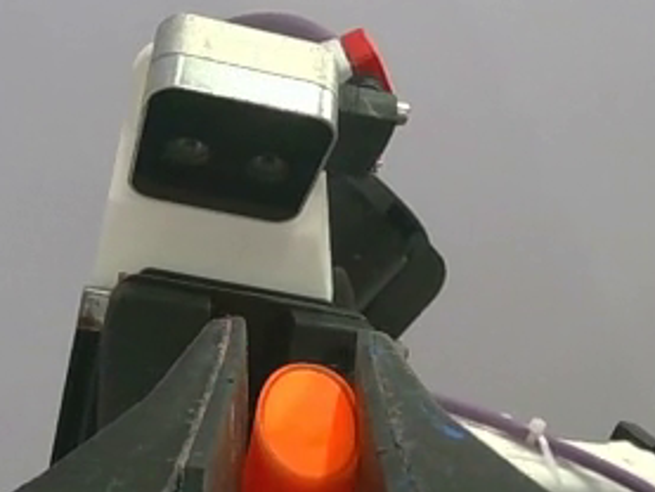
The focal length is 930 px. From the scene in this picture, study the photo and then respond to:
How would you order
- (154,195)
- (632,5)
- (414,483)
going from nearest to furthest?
(414,483) → (154,195) → (632,5)

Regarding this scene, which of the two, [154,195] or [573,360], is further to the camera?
[573,360]

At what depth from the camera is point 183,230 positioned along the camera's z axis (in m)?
0.22

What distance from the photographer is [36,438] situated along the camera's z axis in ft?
2.34

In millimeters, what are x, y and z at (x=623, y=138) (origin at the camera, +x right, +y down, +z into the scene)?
(219, -80, 691)

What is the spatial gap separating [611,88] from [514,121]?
7.5cm

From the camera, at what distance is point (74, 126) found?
704 millimetres

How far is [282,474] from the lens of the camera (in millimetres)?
114

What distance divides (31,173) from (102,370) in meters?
0.54

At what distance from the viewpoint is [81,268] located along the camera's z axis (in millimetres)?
708

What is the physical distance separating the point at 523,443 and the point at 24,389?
1.482ft

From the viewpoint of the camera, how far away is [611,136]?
0.69m

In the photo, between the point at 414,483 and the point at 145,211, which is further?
the point at 145,211

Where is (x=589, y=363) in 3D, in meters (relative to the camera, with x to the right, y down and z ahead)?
(0.197, 0.088, 0.700)

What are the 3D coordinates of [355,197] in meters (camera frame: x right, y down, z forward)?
(0.009, -0.015, 0.286)

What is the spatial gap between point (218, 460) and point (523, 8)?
2.114ft

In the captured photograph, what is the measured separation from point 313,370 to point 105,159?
60.6cm

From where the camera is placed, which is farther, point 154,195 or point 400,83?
point 400,83

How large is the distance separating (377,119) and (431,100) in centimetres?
48.5

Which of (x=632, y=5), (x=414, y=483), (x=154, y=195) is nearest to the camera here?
(x=414, y=483)

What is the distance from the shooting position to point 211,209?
0.22 metres

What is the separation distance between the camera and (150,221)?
8.58 inches

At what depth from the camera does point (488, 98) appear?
2.262 feet
